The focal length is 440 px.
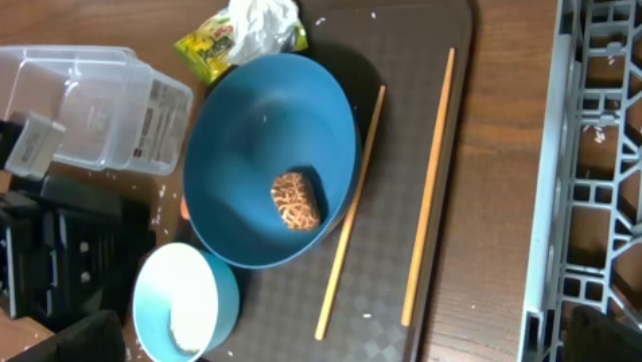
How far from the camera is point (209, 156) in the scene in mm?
474

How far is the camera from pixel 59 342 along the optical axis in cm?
7.9

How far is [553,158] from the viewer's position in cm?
23.4

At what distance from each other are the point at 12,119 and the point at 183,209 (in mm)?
210

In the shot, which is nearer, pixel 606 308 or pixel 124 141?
pixel 606 308

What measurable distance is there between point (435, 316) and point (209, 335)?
0.681ft

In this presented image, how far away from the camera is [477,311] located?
13.13 inches

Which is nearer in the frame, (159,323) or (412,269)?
(412,269)

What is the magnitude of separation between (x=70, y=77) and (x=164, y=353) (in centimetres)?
46.3

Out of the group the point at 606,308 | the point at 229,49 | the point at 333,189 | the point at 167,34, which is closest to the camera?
the point at 606,308

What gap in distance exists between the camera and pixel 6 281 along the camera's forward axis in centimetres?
29.1

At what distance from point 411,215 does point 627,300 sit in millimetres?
167

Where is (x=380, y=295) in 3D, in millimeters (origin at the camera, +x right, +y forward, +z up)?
(52, 375, -99)

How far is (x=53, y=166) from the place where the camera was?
681mm

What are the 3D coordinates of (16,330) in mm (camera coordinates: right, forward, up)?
(-444, 660, -219)

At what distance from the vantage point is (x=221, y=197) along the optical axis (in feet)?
1.548

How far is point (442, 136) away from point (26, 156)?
30.5 cm

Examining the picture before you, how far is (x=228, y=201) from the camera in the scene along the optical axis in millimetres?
471

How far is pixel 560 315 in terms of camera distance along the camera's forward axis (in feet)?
0.960

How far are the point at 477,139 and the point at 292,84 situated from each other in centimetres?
18.7

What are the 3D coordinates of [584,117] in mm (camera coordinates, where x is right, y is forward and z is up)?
(190, 302, 46)

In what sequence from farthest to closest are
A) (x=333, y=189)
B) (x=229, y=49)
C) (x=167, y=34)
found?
1. (x=167, y=34)
2. (x=229, y=49)
3. (x=333, y=189)

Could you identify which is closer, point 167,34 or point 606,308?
point 606,308
